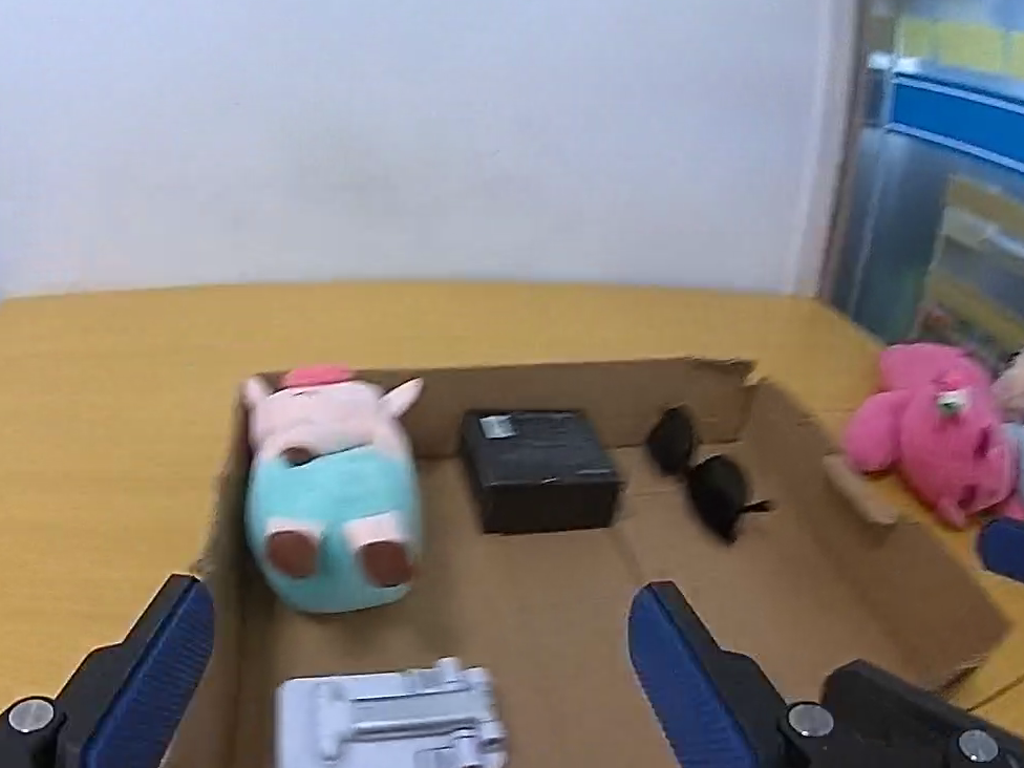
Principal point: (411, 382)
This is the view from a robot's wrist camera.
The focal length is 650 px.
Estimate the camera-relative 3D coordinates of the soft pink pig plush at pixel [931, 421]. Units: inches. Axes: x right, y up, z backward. (18.3, -0.7, -17.9)
